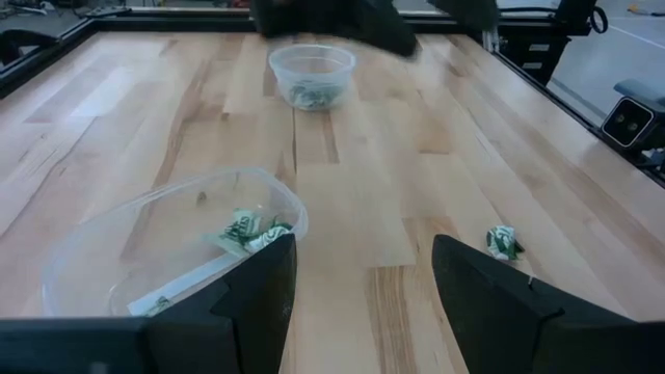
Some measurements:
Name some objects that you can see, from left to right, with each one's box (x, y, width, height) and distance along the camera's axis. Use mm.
- round clear plastic bowl: [43, 168, 266, 148], 253 mm
- green white wrapped candy: [203, 209, 89, 49], 251 mm
- round clear plastic bowl: [269, 45, 87, 65], 385 mm
- green white wrapped candy: [289, 80, 55, 30], 401 mm
- green white wrapped candy: [486, 225, 37, 36], 251 mm
- black camera: [602, 79, 63, 73], 350 mm

